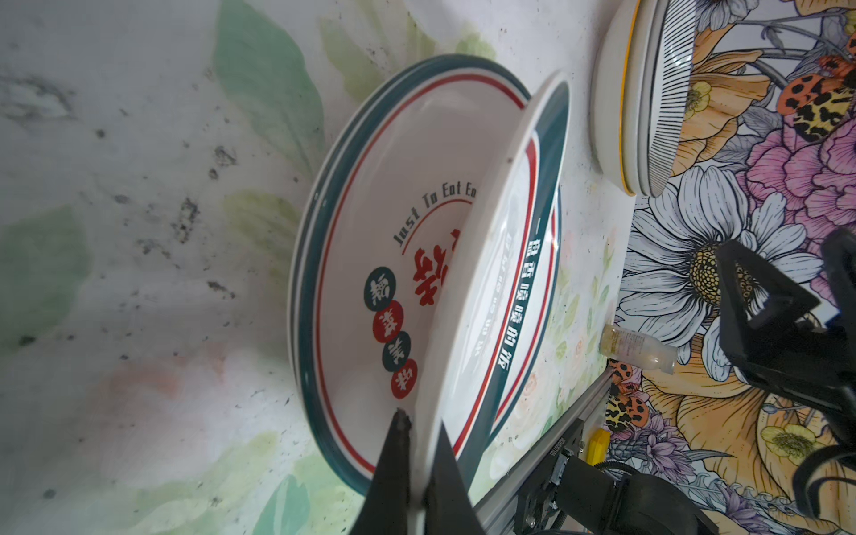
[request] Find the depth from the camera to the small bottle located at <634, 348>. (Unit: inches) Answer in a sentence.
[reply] From the lens, the small bottle located at <634, 348> is about 18.3 in away.
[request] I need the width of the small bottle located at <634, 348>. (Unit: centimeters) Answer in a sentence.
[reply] A gripper closing on the small bottle located at <634, 348> needs an opening of about 4.7 cm.
